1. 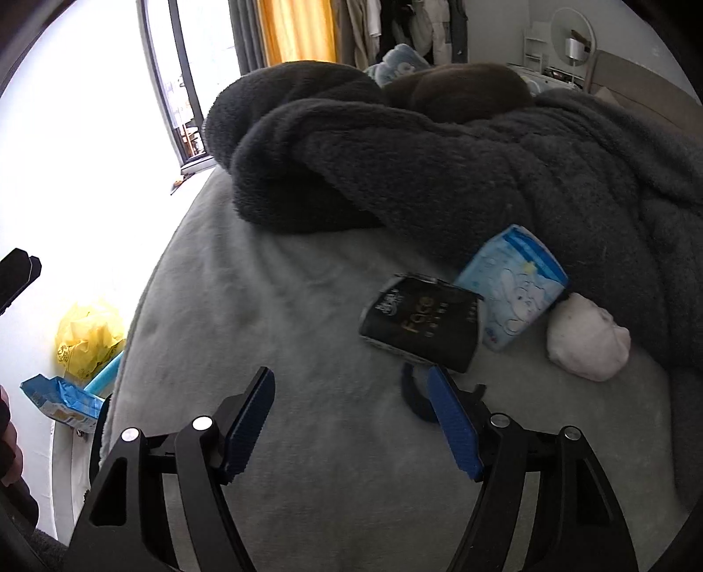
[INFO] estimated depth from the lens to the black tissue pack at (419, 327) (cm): 16
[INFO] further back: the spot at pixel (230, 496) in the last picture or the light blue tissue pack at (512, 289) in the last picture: light blue tissue pack at (512, 289) in the last picture
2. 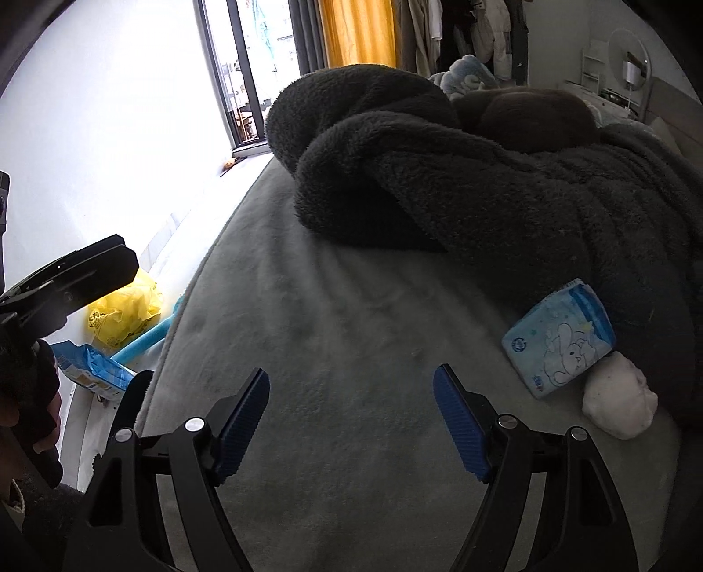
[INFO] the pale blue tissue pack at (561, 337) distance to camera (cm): 14
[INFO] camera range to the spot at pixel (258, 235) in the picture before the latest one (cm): 26
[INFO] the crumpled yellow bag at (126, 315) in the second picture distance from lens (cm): 72
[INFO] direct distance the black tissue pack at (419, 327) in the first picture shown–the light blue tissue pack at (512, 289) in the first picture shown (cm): 7
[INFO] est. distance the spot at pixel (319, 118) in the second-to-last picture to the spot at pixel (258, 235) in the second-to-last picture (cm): 14
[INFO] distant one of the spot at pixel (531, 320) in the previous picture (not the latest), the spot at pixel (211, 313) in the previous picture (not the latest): spot at pixel (211, 313) in the previous picture (not the latest)
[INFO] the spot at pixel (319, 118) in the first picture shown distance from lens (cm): 17
